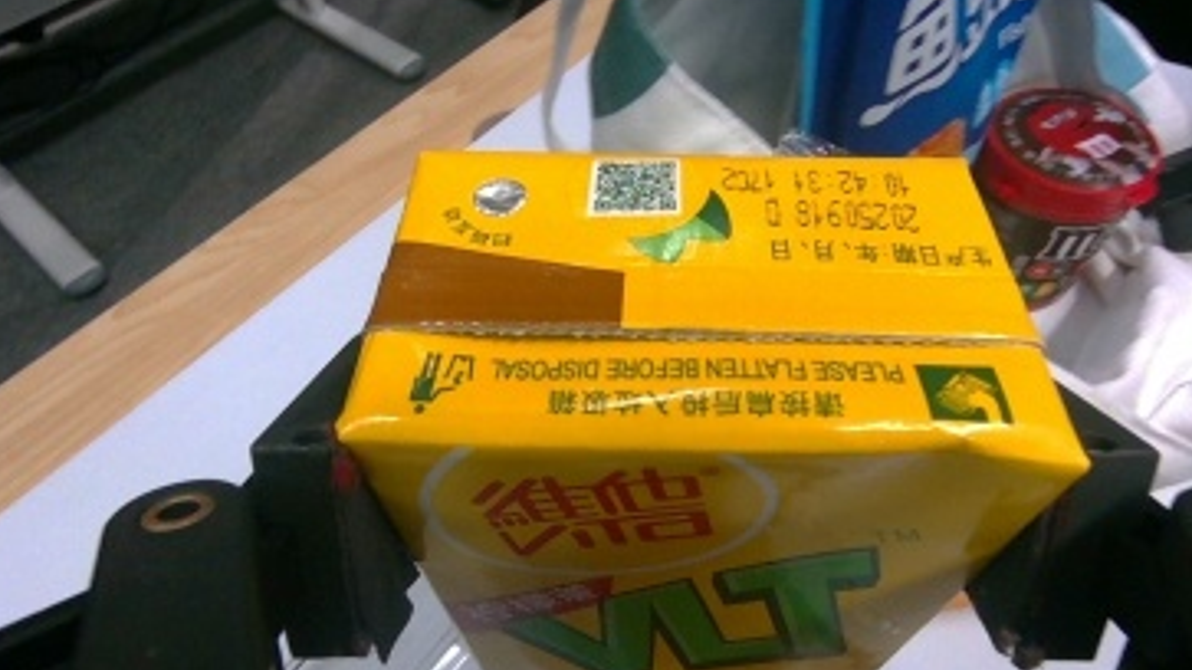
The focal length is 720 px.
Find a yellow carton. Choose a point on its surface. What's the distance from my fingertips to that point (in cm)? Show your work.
Where the fingertips would meet: at (664, 354), depth ~ 11.2 cm
Yellow carton: at (704, 425), depth ~ 6.6 cm
Forward = object depth - fingertip depth = 6.6 - 11.2 = -4.6 cm
Right of the fingertips ~ 0.0 cm
Down from the fingertips ~ 0.6 cm
Straight-line distance = sqrt(forward**2 + right**2 + down**2) = sqrt((-4.6)**2 + 0.0**2 + 0.6**2) = 4.6 cm
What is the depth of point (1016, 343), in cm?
7.1
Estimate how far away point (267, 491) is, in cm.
7.0
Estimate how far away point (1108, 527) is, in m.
0.071
